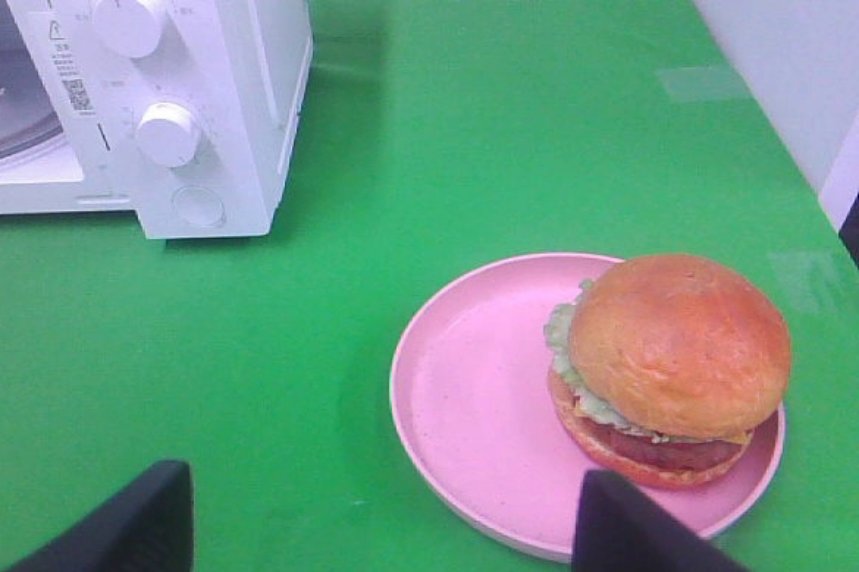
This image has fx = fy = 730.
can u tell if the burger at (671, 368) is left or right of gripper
From what I can see, right.
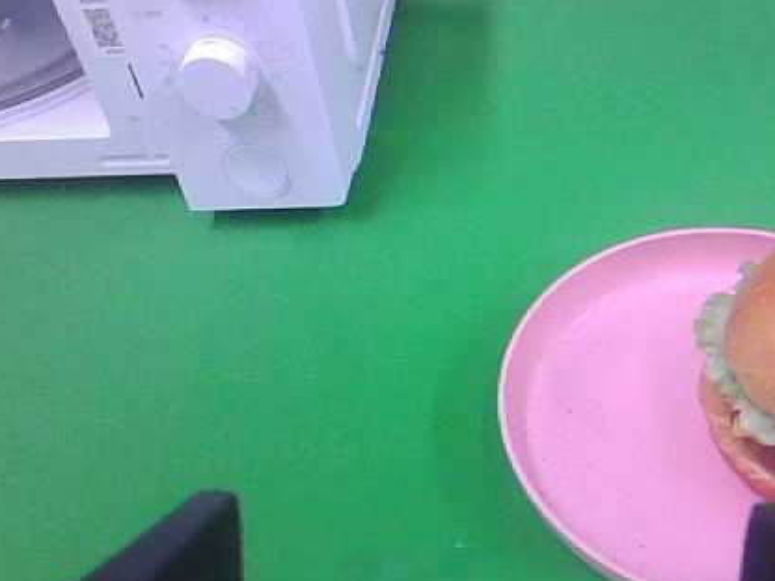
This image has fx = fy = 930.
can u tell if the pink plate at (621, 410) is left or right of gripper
From what I can see, right.
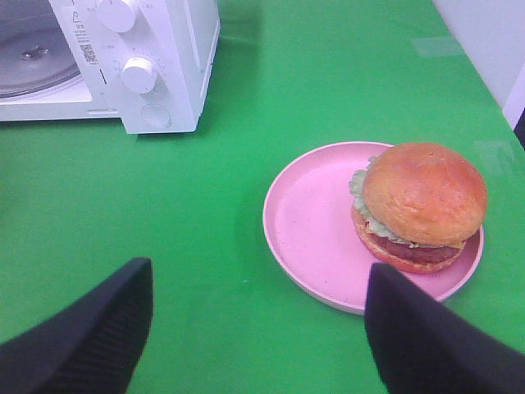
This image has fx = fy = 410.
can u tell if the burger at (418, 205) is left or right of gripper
From what I can see, right.
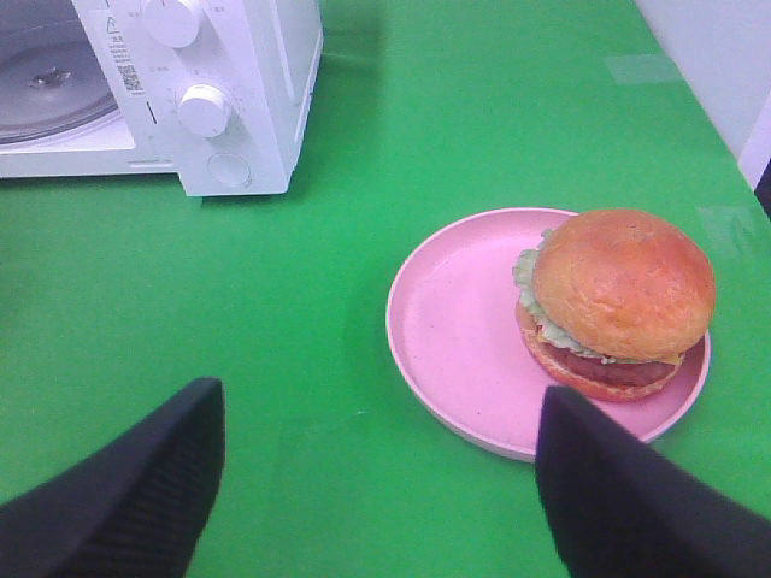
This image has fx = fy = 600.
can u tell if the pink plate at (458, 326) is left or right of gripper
From what I can see, right.
